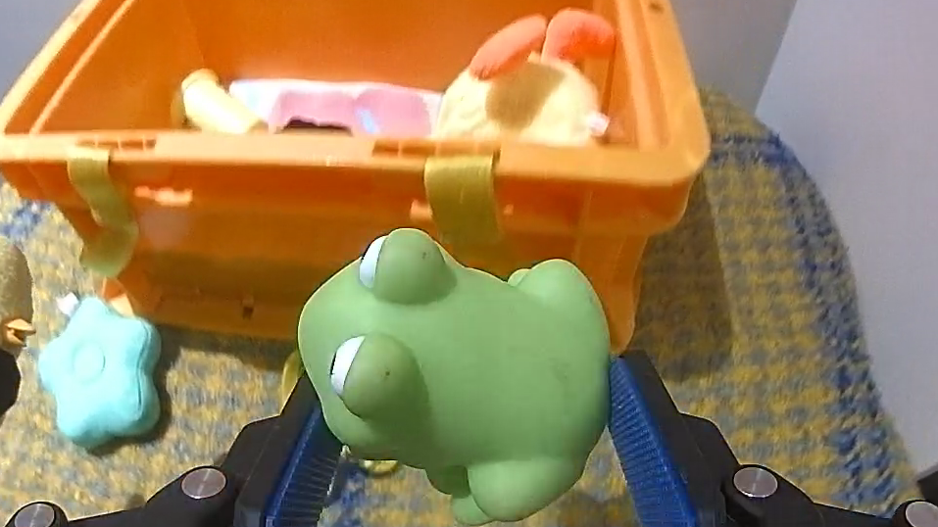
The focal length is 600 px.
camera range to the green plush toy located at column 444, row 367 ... 9 centimetres
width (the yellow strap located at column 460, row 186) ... 2 centimetres
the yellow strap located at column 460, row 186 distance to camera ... 18 centimetres
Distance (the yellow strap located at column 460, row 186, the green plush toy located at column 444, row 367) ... 9 centimetres
